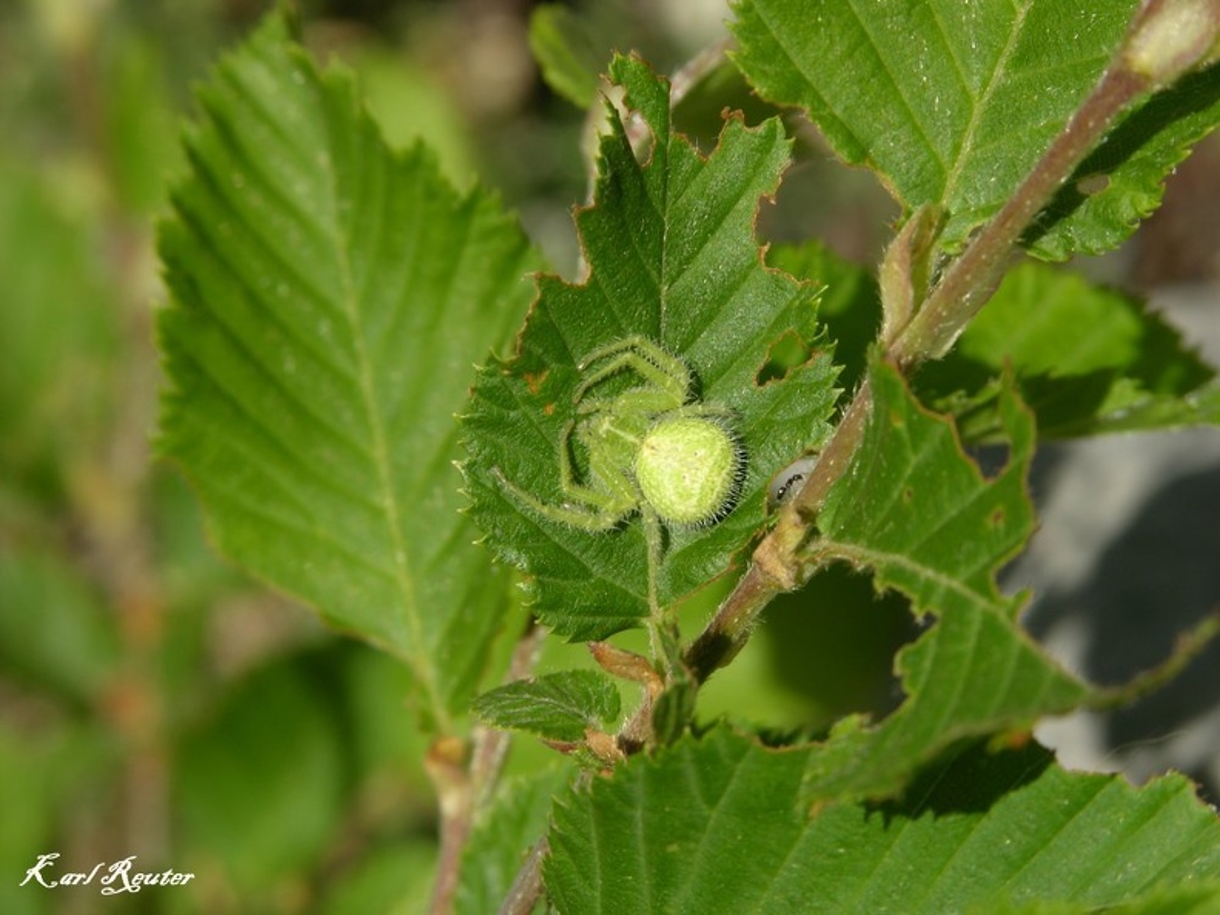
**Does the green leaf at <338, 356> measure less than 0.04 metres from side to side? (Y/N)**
Y

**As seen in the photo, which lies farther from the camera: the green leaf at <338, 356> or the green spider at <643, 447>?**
the green leaf

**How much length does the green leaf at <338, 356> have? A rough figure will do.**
4 centimetres

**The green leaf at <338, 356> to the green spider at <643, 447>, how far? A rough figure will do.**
3 centimetres

